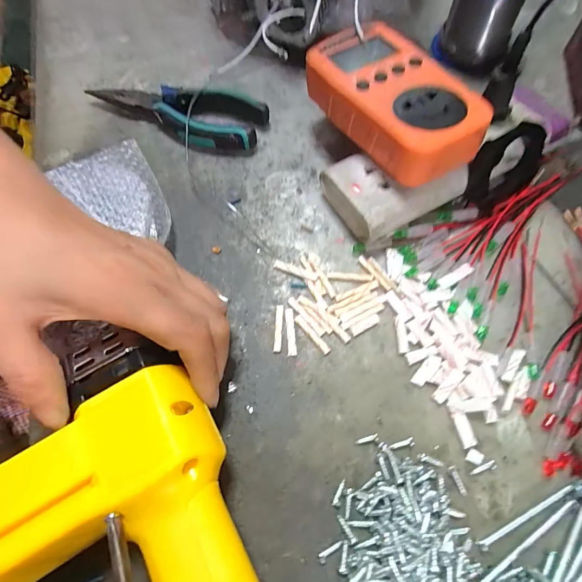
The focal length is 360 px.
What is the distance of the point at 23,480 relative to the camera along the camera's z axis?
155 millimetres

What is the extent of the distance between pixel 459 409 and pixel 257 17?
370mm

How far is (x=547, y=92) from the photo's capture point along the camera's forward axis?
0.31 meters

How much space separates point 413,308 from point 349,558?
0.14m

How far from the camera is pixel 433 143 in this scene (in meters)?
0.20

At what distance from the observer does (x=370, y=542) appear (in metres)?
0.18

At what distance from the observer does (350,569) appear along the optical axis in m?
0.17

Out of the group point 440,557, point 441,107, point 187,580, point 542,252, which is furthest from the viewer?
point 542,252

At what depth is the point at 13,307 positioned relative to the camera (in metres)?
0.15

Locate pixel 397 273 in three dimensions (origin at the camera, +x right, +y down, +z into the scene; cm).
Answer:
(7.0, -1.1, 23.8)

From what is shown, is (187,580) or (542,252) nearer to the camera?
(187,580)

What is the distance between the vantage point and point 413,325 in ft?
0.73

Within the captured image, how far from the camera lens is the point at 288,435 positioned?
0.20 meters

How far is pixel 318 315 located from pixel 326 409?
0.187 ft

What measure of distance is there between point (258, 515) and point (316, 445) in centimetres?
4.6

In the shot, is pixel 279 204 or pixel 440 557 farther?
pixel 279 204

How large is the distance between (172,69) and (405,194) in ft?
0.83

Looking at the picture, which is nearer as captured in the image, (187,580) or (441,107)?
(187,580)

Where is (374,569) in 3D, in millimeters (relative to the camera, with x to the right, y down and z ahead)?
(40, 134, 174)

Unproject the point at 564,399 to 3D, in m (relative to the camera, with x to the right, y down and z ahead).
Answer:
(0.152, 0.060, 0.201)

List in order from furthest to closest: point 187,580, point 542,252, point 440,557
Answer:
point 542,252
point 440,557
point 187,580

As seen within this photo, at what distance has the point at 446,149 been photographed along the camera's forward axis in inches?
8.15

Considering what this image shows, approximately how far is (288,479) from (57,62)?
1.377 ft
